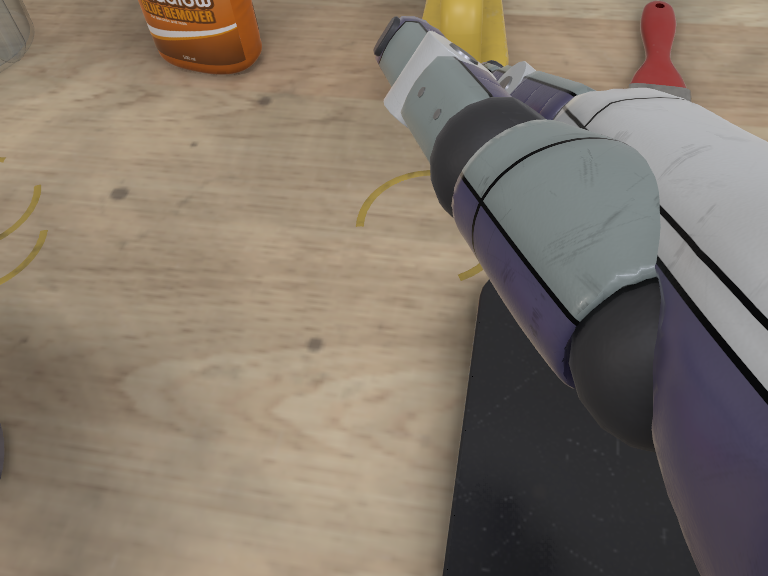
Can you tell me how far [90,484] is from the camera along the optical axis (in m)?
0.348

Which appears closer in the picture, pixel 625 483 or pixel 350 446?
pixel 625 483

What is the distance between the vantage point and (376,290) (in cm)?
40.4

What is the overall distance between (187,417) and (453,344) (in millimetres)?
144

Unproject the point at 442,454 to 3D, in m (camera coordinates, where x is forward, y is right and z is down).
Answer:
(0.345, 0.028, 0.081)

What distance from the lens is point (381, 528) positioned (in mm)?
326

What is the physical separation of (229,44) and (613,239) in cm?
47.1

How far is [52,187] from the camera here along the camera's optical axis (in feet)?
1.545

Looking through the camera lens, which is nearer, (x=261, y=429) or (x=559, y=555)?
(x=559, y=555)

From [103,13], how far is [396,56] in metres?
0.524

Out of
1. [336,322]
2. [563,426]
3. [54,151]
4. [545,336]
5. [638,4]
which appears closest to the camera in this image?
[545,336]

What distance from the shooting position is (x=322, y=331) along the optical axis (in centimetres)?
39.1

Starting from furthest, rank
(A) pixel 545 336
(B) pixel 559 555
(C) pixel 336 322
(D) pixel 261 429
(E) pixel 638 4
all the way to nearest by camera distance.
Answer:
1. (E) pixel 638 4
2. (C) pixel 336 322
3. (D) pixel 261 429
4. (B) pixel 559 555
5. (A) pixel 545 336

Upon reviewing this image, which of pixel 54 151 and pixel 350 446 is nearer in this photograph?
pixel 350 446

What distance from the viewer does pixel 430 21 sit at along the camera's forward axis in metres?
0.489

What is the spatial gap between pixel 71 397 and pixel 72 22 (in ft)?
1.164

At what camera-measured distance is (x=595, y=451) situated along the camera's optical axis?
1.056ft

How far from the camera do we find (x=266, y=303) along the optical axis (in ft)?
1.326

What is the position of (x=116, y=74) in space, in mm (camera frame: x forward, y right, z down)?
(537, -203, -162)

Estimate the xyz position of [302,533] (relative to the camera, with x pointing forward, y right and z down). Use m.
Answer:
(0.327, -0.038, 0.113)

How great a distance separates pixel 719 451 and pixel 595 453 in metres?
0.273

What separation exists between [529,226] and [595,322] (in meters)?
0.017

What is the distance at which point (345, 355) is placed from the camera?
14.99 inches
